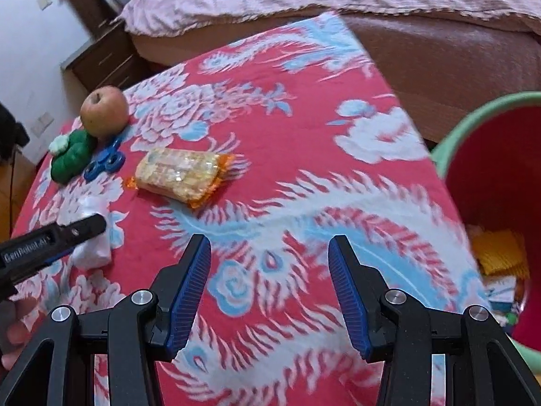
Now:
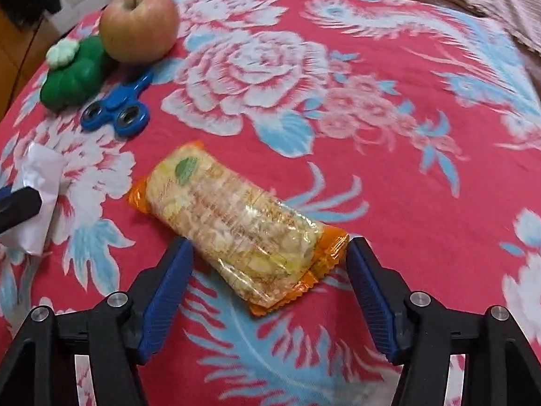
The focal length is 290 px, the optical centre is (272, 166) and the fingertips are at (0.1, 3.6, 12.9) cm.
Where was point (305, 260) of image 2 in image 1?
[213, 172]
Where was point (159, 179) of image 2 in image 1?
[140, 167]
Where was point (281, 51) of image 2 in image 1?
[188, 96]
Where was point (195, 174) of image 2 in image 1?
[157, 157]
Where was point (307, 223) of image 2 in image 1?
[211, 156]
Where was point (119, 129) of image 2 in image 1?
[109, 168]
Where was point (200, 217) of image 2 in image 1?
[161, 171]
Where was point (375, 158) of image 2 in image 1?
[240, 121]
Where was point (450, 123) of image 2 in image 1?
[284, 86]
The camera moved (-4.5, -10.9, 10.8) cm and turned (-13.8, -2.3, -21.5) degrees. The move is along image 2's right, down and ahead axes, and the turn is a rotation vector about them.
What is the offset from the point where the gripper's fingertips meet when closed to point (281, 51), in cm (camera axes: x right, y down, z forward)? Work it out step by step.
In image 1: (188, 96)
Lens distortion: small
With the camera's turn undone = (188, 96) rotated by (13.8, 2.3, 21.5) degrees = (240, -9)
Disparity in y = -9 − 51 = -60 px
Pixels from centre = -9 − 166 = -175 px
Depth = (focal length × move down − pixels from centre × move ahead) ÷ disparity = (290 × (-10.9) − (-175) × 10.8) ÷ (-60) = (-3161 − (-1890)) ÷ (-60) = -1271 ÷ (-60) = 21.2 cm
Right of the camera ≈ 0.7 cm
Down from the camera ≈ -9.0 cm
Offset = (right, down, depth) − fingertips = (0.7, -9.0, 21.2) − (0.1, 3.6, 12.9) = (0.6, -12.6, 8.3) cm
Between the fingers? no
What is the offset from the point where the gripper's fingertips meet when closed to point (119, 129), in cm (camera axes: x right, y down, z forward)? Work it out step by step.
In image 1: (109, 168)
Lens distortion: too large to triangulate
Estimated depth ≈ 18.0 cm
Right of the camera ≈ -10.6 cm
Down from the camera ≈ -2.6 cm
Offset = (right, down, depth) − fingertips = (-10.6, -2.6, 18.0) − (0.1, 3.6, 12.9) = (-10.7, -6.2, 5.1) cm
Between the fingers? no
